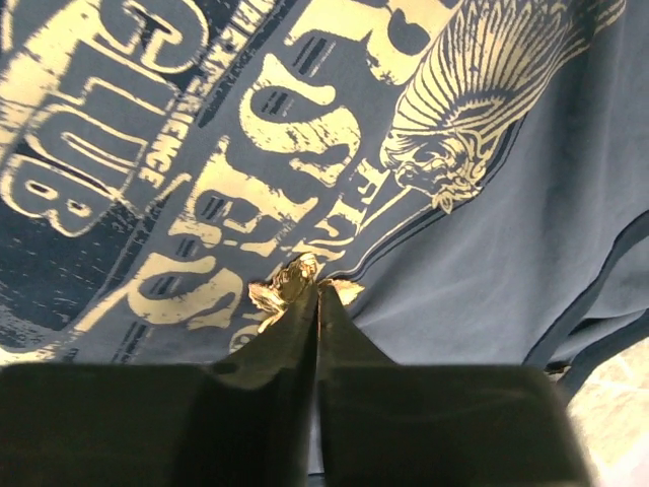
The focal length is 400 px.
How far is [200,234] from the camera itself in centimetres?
11.9

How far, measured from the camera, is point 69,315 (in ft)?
0.376

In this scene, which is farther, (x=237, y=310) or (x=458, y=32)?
(x=237, y=310)

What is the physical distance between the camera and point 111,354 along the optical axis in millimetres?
125

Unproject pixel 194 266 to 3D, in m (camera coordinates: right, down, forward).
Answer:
(-0.043, 0.008, 0.123)

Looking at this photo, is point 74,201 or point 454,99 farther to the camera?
point 454,99

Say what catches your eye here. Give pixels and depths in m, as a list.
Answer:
- brooch (284, 289): 0.142 m

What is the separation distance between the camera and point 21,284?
0.352 feet

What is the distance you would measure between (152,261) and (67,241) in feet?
0.072

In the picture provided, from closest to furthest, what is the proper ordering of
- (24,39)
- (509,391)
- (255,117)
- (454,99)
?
(509,391) < (24,39) < (255,117) < (454,99)

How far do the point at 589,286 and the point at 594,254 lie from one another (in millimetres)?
17

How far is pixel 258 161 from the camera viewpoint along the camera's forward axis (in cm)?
11.5

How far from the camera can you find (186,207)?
0.374 feet

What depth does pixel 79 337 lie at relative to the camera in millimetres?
119

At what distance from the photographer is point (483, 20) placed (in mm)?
120

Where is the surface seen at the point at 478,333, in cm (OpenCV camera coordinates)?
(6.7, 4.2, 18.2)

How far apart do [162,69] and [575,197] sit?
16.7cm

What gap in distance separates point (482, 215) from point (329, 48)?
0.284 ft
